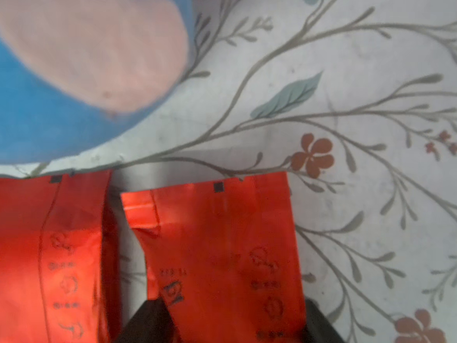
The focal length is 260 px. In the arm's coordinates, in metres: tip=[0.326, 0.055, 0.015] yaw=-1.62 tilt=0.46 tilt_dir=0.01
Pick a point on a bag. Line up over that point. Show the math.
Bag: pixel (29, 270)
Spot straight below the gripper: (229, 306)
Offset right in the image ≈ -0.066 m
Offset up in the image ≈ 0.018 m
Image right, in the arm's axes = (cos(yaw), sin(yaw)) = (cos(-1.62), sin(-1.62)) = (-0.049, -0.999)
Image up, in the arm's axes = (-sin(yaw), cos(yaw)) = (0.999, -0.049)
Move = offset right · image right + offset up · image up = -0.066 · (-0.049, -0.999) + 0.018 · (0.999, -0.049) = (0.021, 0.065) m
New position = tip + move = (0.326, 0.055) + (0.021, 0.065) = (0.347, 0.120) m
Distance to move = √(0.021² + 0.065²) = 0.068 m
Already lined up (within 0.02 m)? 0.068 ≥ 0.02, so no
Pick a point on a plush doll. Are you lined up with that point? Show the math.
Plush doll: pixel (24, 40)
Spot straight below the gripper: (229, 306)
Offset right in the image ≈ -0.025 m
Offset up in the image ≈ 0.066 m
Image right, in the arm's axes = (cos(yaw), sin(yaw)) = (cos(-1.62), sin(-1.62)) = (-0.049, -0.999)
Image up, in the arm's axes = (-sin(yaw), cos(yaw)) = (0.999, -0.049)
Move = offset right · image right + offset up · image up = -0.025 · (-0.049, -0.999) + 0.066 · (0.999, -0.049) = (0.067, 0.022) m
New position = tip + move = (0.326, 0.055) + (0.067, 0.022) = (0.393, 0.077) m
Distance to move = √(0.067² + 0.022²) = 0.071 m
Lined up (within 0.02 m)? 0.071 ≥ 0.02, so no
